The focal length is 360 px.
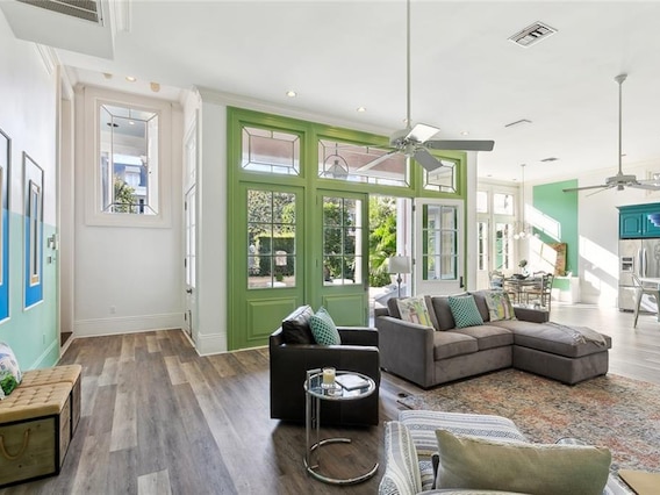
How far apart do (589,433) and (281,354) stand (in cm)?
245

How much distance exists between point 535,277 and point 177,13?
833 centimetres

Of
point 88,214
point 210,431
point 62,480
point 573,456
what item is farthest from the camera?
point 88,214

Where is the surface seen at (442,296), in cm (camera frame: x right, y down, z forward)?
(144, 64, 458)

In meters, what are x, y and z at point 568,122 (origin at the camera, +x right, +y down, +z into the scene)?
(3.81, -1.99, 5.66)

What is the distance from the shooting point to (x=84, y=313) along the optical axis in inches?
219

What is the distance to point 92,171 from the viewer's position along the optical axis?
222 inches

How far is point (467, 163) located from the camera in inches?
267

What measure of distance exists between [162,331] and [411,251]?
14.6ft

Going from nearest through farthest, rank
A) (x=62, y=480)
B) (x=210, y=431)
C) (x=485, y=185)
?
(x=62, y=480)
(x=210, y=431)
(x=485, y=185)

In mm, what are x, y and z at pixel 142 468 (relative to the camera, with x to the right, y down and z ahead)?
(-1208, 1425, 2289)

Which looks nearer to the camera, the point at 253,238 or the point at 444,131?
the point at 253,238

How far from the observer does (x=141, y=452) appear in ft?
8.11

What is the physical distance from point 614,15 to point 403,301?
10.7 ft

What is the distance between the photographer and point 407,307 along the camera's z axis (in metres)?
4.12

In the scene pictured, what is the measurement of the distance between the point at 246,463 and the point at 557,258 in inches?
400

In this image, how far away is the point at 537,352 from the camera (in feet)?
12.9

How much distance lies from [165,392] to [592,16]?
5191 millimetres

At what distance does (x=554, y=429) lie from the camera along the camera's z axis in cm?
279

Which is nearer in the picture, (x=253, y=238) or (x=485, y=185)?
(x=253, y=238)

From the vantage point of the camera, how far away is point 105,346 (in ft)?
16.5

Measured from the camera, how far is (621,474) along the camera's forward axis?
159cm

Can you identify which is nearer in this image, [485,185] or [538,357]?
[538,357]
